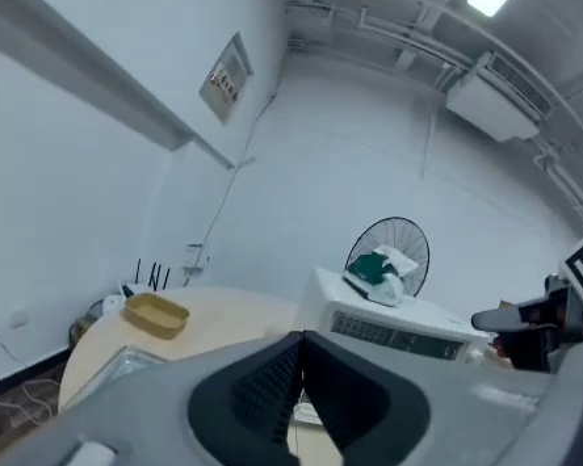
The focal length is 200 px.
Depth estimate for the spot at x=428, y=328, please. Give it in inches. 11.9 inches
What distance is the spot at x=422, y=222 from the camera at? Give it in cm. 173.4 centimetres
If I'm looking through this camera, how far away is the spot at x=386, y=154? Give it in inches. 69.8 inches
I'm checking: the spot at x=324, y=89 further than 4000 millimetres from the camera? no
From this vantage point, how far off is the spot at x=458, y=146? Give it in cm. 168.1 centimetres
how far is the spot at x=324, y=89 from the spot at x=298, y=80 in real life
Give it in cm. 30.8 centimetres
